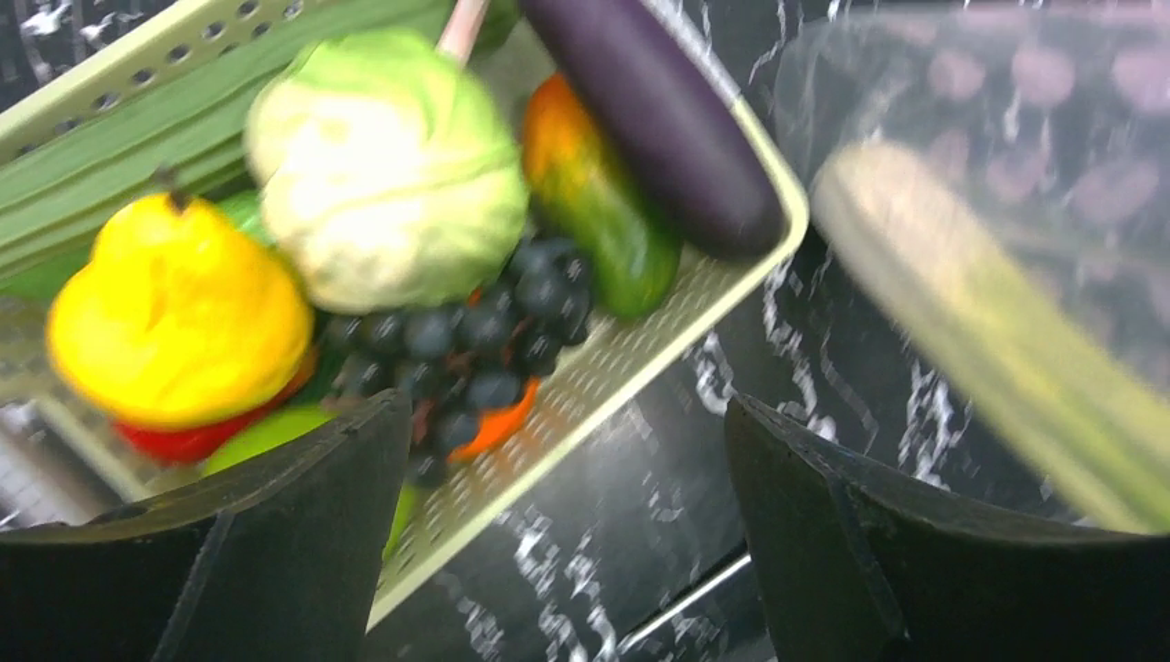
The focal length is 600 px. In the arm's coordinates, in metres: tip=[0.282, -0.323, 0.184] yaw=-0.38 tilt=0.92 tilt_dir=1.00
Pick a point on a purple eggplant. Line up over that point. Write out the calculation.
Purple eggplant: at (647, 95)
Where the gripper would land: (517, 387)
Error right in the image ≈ 0.046 m
Error up in the image ≈ 0.109 m
Image right, in the arm's axes = (cos(yaw), sin(yaw)) = (cos(-0.38), sin(-0.38)) = (0.929, -0.371)
Image up, in the arm's axes = (-sin(yaw), cos(yaw)) = (0.371, 0.929)
Move = error right × image right + error up × image up = 0.046 × (0.929, -0.371) + 0.109 × (0.371, 0.929) = (0.083, 0.084) m
New position = tip + move = (0.282, -0.323) + (0.083, 0.084) = (0.365, -0.239) m
Distance to move = √(0.083² + 0.084²) = 0.118 m
Lined up to begin with (within 0.02 m)? 0.118 ≥ 0.02, so no
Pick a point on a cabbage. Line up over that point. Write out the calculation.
Cabbage: at (384, 152)
Where the gripper would land: (517, 387)
Error right in the image ≈ -0.046 m
Error up in the image ≈ 0.073 m
Image right, in the arm's axes = (cos(yaw), sin(yaw)) = (cos(-0.38), sin(-0.38)) = (0.929, -0.371)
Image up, in the arm's axes = (-sin(yaw), cos(yaw)) = (0.371, 0.929)
Move = error right × image right + error up × image up = -0.046 × (0.929, -0.371) + 0.073 × (0.371, 0.929) = (-0.016, 0.085) m
New position = tip + move = (0.282, -0.323) + (-0.016, 0.085) = (0.266, -0.238) m
Distance to move = √((-0.016)² + 0.085²) = 0.086 m
Lined up to begin with (within 0.02 m)? 0.086 ≥ 0.02, so no
